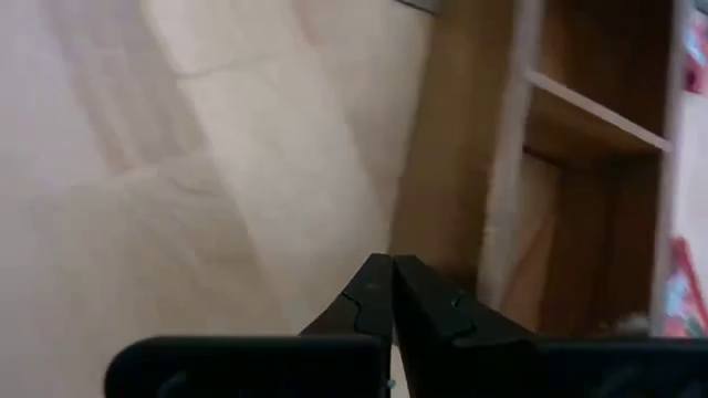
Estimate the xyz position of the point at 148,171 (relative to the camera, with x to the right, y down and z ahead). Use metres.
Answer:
(-0.060, -0.008, 0.104)

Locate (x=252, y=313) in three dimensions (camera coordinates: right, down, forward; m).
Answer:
(-0.033, 0.036, 0.114)

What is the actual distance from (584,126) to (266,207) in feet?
0.376

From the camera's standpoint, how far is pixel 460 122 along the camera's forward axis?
0.399 feet

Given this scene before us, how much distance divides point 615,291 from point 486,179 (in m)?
0.073

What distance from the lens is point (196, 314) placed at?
0.107m

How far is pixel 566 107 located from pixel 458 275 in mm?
69

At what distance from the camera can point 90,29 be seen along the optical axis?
10.0cm

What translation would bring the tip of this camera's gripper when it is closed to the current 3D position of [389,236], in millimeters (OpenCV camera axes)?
(2, -5, 27)

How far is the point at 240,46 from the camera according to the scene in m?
0.116

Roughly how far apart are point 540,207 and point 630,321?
0.053 meters

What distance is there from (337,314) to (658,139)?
0.138 metres

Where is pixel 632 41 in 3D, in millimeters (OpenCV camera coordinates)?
(120, -69, 154)

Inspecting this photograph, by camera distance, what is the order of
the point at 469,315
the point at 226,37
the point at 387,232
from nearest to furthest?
the point at 469,315, the point at 226,37, the point at 387,232

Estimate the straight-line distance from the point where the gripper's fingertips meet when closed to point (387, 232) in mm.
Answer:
27

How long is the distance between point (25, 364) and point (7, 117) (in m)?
0.063

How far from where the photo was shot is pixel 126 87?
103mm

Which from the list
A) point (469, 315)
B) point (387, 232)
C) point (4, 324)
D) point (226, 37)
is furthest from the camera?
point (387, 232)

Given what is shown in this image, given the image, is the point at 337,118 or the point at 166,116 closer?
the point at 166,116

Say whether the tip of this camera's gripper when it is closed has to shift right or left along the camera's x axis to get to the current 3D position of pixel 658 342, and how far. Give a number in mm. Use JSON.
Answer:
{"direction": "right", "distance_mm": 20}

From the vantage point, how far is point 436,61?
0.471ft

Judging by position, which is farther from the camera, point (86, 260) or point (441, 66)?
point (441, 66)

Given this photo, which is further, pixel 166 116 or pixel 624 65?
pixel 624 65

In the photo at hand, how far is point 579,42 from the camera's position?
0.161 meters

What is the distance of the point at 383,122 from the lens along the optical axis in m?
0.137

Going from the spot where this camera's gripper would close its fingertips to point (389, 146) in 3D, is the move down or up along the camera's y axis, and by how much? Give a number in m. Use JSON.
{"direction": "up", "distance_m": 0.039}

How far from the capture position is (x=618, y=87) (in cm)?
15.1
